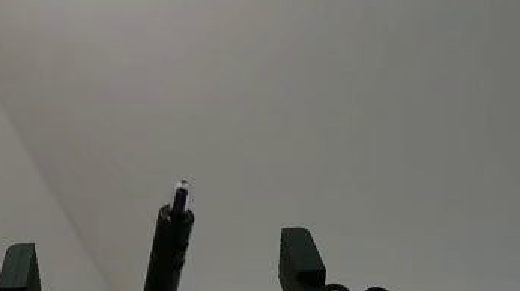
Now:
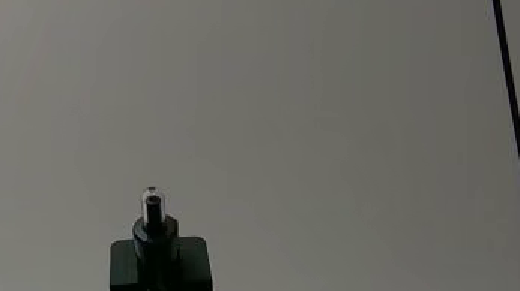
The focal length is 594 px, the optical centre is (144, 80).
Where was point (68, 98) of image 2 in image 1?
[376, 69]
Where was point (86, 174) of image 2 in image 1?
[395, 141]
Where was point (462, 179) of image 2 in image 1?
out of view
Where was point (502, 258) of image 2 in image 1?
out of view
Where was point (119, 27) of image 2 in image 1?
out of view
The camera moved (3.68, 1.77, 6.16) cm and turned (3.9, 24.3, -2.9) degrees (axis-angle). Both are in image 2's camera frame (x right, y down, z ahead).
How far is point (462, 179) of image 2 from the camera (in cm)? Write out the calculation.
Same point in image 1: out of view, so can't triangulate
Depth: about 43.1 cm
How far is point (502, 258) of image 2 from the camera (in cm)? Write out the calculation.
Same point in image 1: out of view, so can't triangulate
Depth: about 44.1 cm
